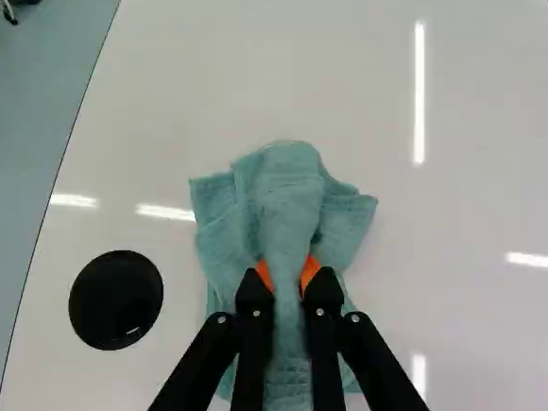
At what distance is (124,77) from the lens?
28.5 centimetres

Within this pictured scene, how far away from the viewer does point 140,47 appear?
11.73 inches

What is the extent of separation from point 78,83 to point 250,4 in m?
1.26

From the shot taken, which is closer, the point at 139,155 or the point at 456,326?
the point at 456,326

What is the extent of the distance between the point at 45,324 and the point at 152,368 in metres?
0.11

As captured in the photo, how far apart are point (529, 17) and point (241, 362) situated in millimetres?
538

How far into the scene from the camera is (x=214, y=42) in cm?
29.4

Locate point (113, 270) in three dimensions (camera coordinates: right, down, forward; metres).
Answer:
(-0.152, 0.062, 0.217)

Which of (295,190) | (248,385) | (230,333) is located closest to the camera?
(248,385)

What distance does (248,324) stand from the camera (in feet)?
0.38

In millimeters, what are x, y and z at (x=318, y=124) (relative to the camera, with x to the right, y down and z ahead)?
(50, -89, 254)

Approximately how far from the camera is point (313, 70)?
0.903ft

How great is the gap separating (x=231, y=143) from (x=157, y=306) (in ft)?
0.58

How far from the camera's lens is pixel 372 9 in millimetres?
299

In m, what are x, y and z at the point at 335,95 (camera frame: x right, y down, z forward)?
(0.071, -0.125, 0.263)

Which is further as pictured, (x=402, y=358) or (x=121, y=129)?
(x=121, y=129)

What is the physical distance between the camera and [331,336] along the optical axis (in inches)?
4.14

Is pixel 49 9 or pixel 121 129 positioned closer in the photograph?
pixel 121 129

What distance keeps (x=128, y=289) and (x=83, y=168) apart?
14.2cm

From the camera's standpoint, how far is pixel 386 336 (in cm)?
18.7

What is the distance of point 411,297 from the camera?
19.6 centimetres

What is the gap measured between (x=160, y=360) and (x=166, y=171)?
18.1 centimetres

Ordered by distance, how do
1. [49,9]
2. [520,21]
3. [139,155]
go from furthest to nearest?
1. [49,9]
2. [520,21]
3. [139,155]
